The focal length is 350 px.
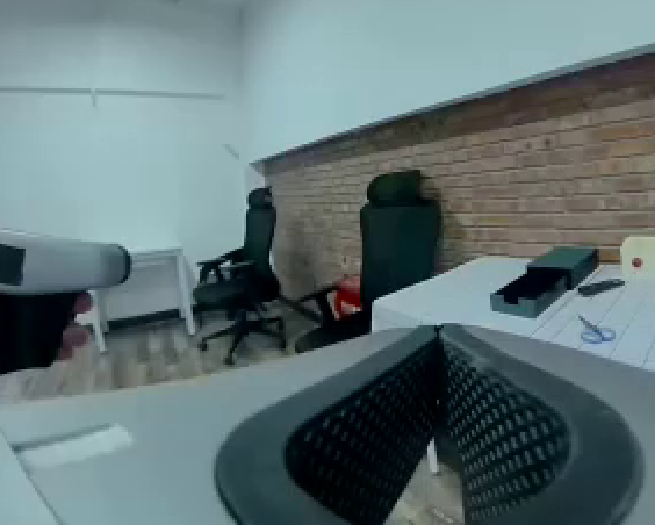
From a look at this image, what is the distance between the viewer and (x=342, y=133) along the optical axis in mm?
1964

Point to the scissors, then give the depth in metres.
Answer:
(595,331), 0.613 metres

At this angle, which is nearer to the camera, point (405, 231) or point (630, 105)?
point (630, 105)

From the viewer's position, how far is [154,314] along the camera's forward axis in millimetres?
3381

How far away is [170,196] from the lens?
340.8cm

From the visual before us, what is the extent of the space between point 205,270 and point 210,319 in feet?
1.780

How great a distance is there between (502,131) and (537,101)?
0.195m

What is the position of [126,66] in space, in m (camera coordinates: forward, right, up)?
(3.034, -2.080, 1.726)

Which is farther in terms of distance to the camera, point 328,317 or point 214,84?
point 214,84

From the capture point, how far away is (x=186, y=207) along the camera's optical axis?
137.16 inches

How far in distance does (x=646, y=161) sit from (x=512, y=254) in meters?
0.635

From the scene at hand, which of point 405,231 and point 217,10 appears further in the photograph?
point 217,10

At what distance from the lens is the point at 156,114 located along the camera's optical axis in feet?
10.620

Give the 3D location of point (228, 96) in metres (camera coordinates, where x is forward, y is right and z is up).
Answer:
(3.479, -1.112, 1.659)

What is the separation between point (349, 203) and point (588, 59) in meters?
1.700

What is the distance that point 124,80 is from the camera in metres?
3.055

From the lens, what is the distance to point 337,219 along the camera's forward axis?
96.45 inches

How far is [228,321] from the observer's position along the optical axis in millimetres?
3228
